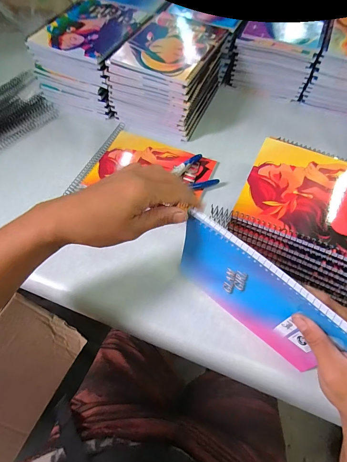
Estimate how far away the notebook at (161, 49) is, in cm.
49.9
